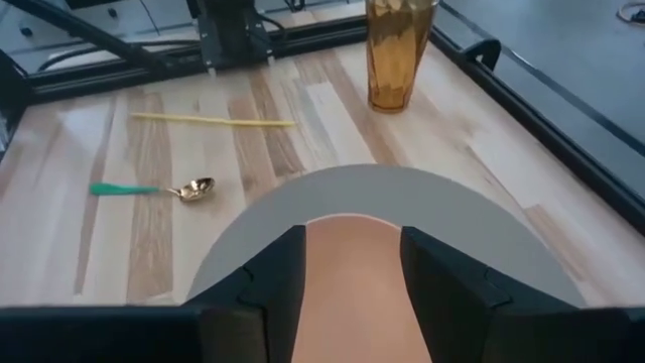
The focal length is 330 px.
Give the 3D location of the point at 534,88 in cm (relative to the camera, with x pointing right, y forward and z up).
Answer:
(149.7, 231.4, 66.8)

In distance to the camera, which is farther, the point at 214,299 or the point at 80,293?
the point at 80,293

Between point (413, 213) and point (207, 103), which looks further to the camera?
point (207, 103)

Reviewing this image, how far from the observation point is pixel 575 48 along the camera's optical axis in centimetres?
253.1

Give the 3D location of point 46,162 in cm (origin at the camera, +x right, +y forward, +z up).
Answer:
(-39.7, 46.5, 2.8)

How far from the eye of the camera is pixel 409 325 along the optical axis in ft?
0.93

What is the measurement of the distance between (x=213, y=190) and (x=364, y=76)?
13.06 inches

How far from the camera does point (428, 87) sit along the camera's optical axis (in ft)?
1.82

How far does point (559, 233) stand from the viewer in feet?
1.21

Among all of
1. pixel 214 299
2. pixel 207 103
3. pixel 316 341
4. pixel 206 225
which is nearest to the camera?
pixel 214 299

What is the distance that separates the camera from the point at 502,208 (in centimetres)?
38.8

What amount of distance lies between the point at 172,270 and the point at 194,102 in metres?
0.31

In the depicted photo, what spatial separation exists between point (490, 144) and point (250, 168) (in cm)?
33.7

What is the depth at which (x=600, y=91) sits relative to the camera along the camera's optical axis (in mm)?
2148

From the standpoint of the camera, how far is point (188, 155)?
46.6 centimetres

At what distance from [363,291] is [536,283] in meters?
0.18

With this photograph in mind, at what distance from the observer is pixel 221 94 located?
1.847ft

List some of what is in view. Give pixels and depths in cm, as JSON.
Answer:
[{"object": "bowl", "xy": [355, 293], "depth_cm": 31.9}]
